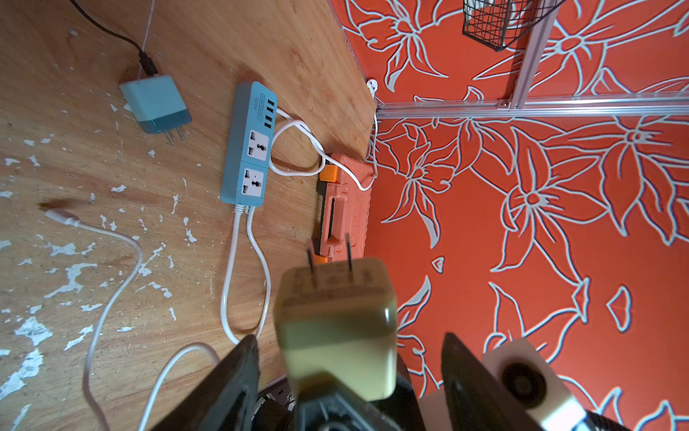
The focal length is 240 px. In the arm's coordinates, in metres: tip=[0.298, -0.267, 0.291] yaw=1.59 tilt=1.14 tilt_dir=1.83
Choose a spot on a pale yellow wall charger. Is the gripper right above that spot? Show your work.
Pale yellow wall charger: at (336, 302)
Where the gripper would land: (63, 237)
Offset right in the image ~ -0.014 m, ignoring height (the point only appears right of the landing spot because of the viewpoint)
Offset up in the image ~ 0.027 m, ignoring height (the point only appears below the landing spot because of the viewpoint)
Image right, in the arm's axes = (cos(yaw), sin(yaw)) = (cos(1.59), sin(1.59)) = (-0.019, 1.000)
Image up, in the arm's axes = (-sin(yaw), cos(yaw)) = (-1.000, -0.019)
Move = offset right * image right + offset up * image up = -0.014 * (-0.019, 1.000) + 0.027 * (-1.000, -0.019) = (-0.027, -0.015) m
Goal = tip + move = (0.298, -0.267) + (-0.027, -0.015) = (0.271, -0.282) m
Length of the move = sqrt((-0.027)**2 + (-0.015)**2) = 0.031 m
Lined up (within 0.02 m)? 0.031 >= 0.02, so no
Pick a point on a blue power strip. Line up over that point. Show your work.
Blue power strip: at (254, 108)
Where the gripper would land: (63, 237)
Offset right in the image ~ 0.191 m
Offset up in the image ~ 0.114 m
Image right, in the arm's axes = (cos(yaw), sin(yaw)) = (cos(1.59), sin(1.59)) = (-0.019, 1.000)
Image up, in the arm's axes = (-sin(yaw), cos(yaw)) = (-1.000, -0.019)
Move = offset right * image right + offset up * image up = 0.191 * (-0.019, 1.000) + 0.114 * (-1.000, -0.019) = (-0.118, 0.189) m
Goal = tip + move = (0.298, -0.267) + (-0.118, 0.189) = (0.180, -0.078) m
Length of the move = sqrt((-0.118)**2 + 0.189**2) = 0.223 m
Lined up before the move (within 0.02 m)? 0.223 >= 0.02, so no
